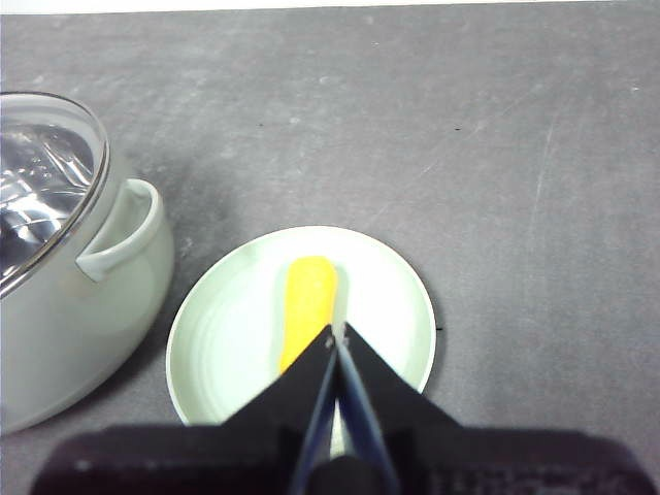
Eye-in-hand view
how much behind pixel column 356, row 466 is pixel column 536, row 369
Round it. Spell it out. twenty-five centimetres
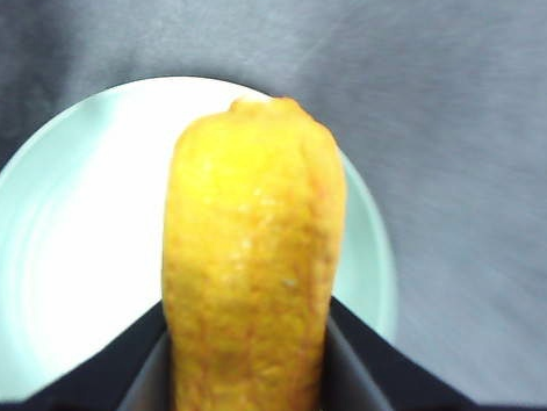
how much behind pixel column 329, row 269 is pixel column 383, row 84
Round it. Spell it out. twenty centimetres
